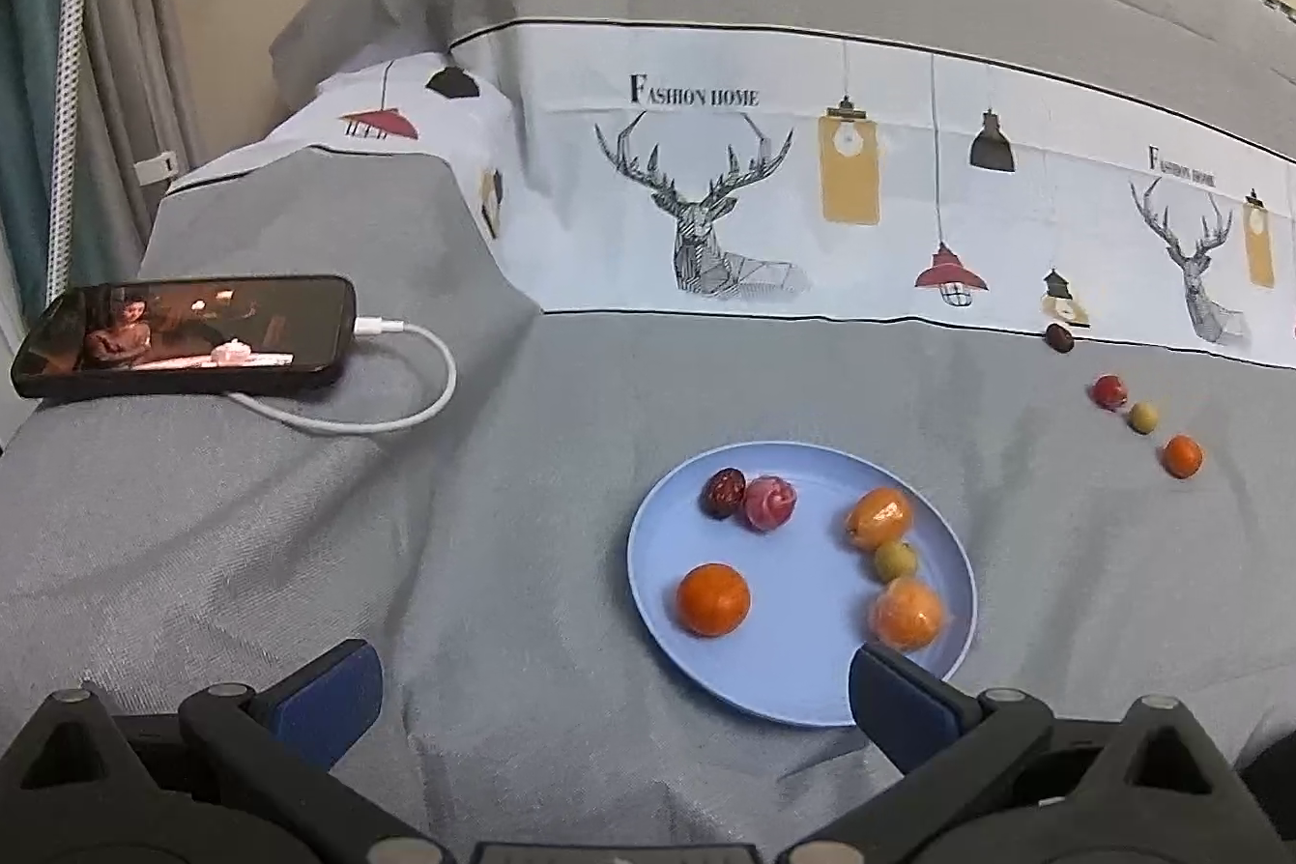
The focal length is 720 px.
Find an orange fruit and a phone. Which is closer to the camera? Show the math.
Orange fruit: pixel (712, 594), depth ≈ 36.6 cm
Phone: pixel (272, 336), depth ≈ 28.7 cm
Compare the depths: 28.7 < 36.6
Closer to the camera: phone
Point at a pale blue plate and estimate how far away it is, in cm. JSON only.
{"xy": [782, 664], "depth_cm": 36.7}
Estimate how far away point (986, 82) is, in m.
0.620
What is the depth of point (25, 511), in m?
0.209
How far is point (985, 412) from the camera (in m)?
0.531
